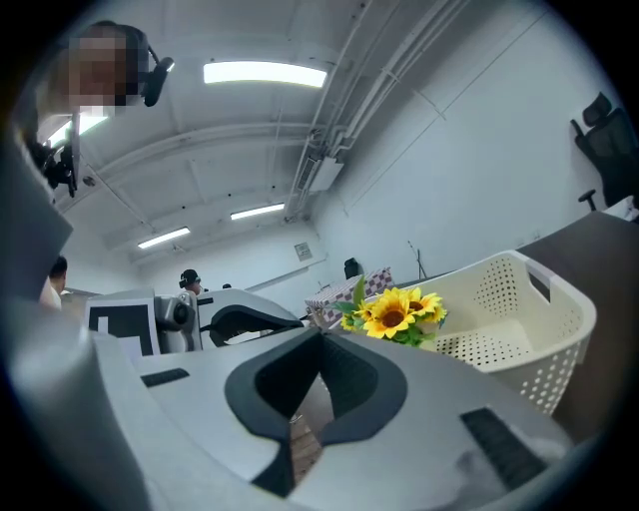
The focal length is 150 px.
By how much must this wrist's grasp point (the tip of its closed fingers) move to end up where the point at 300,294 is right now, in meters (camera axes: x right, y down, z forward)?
(-0.573, 1.110, 4.119)

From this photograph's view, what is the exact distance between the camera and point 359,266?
345.4 cm

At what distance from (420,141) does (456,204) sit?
36.48 inches

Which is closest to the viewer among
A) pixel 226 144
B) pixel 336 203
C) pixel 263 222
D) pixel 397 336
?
pixel 397 336

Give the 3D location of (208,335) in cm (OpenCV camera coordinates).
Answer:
(-10.5, 7.6, 11.2)

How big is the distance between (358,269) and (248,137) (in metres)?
3.39

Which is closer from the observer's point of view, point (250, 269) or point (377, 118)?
point (377, 118)

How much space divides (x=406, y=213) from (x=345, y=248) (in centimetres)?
182.2

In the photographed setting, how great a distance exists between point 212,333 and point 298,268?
429.1 cm

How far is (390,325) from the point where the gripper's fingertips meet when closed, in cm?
15.7

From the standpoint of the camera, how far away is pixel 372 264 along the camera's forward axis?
306.1cm

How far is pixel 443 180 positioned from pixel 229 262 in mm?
4636

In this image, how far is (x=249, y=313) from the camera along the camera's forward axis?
0.14 m

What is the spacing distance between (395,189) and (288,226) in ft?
10.67

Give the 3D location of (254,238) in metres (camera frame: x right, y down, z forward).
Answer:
(-1.860, -0.462, 4.036)

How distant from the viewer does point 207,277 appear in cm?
333.5

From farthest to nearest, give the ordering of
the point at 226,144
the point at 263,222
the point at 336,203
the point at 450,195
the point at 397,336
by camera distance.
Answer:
1. the point at 263,222
2. the point at 336,203
3. the point at 226,144
4. the point at 450,195
5. the point at 397,336

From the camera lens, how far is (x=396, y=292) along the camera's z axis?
0.797 ft

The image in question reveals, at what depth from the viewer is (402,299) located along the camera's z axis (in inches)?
8.55

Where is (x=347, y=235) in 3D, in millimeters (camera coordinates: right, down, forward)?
(645, -453, 3468)

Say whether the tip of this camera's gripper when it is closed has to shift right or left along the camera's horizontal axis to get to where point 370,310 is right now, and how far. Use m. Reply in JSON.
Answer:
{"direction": "right", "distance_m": 0.090}

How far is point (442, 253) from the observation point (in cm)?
175.0

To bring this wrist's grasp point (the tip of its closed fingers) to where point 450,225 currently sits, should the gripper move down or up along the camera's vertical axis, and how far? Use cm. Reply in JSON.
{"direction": "up", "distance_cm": 42.5}

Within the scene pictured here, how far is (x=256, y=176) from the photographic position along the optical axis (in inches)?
107.76

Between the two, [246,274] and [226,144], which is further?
[246,274]

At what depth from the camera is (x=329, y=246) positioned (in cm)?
427.3
